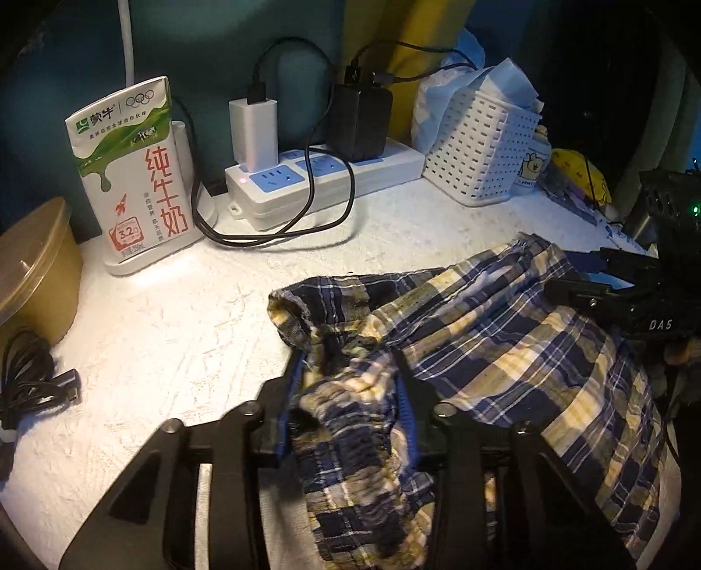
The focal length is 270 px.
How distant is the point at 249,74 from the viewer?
0.450ft

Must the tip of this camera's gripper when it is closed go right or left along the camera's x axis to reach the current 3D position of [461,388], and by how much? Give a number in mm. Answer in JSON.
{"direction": "right", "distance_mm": 51}

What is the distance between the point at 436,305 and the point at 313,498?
0.100 m

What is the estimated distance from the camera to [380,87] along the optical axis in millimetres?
173

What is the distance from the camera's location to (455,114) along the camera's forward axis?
0.188 meters

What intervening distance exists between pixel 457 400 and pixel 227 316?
12.0 cm

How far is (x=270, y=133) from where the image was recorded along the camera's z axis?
171mm

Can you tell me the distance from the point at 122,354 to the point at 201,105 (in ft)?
0.578

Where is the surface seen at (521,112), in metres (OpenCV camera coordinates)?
(0.151, -0.154, 0.158)

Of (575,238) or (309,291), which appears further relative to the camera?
(575,238)

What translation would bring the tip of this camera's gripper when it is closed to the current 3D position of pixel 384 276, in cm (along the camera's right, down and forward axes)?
(1.9, -4.1, 0.5)

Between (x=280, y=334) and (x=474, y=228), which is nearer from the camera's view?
(x=280, y=334)

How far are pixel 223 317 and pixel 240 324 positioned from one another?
0.011m

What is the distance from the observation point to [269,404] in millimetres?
81

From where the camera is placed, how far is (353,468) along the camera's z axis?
80 millimetres

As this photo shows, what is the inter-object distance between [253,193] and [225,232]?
34mm

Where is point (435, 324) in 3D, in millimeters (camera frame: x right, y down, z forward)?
(41, 16, 121)

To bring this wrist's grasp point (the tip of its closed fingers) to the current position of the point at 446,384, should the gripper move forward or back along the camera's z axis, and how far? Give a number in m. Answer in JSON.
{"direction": "back", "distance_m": 0.023}

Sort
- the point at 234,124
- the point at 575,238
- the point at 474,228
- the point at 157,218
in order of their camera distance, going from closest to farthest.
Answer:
the point at 157,218 → the point at 234,124 → the point at 474,228 → the point at 575,238

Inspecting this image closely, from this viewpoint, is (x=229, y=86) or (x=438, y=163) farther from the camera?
(x=438, y=163)

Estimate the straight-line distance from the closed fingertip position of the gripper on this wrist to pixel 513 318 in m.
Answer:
0.096

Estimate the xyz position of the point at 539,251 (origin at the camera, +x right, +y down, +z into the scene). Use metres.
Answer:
(0.133, -0.027, 0.150)

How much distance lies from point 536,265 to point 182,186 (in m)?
0.232

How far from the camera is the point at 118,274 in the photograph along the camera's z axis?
0.136 meters

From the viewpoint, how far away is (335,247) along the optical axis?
0.175m

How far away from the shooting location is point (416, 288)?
0.128 m

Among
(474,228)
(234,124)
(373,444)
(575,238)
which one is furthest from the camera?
(575,238)
